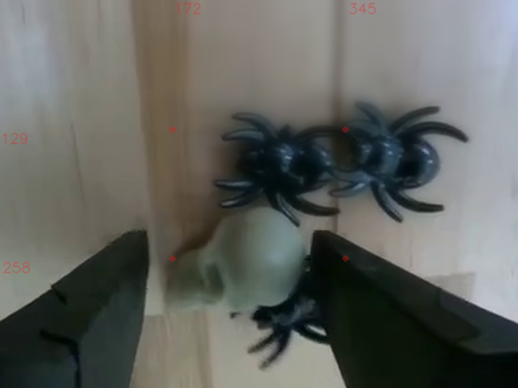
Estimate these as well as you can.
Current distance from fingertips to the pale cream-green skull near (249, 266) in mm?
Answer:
13 mm
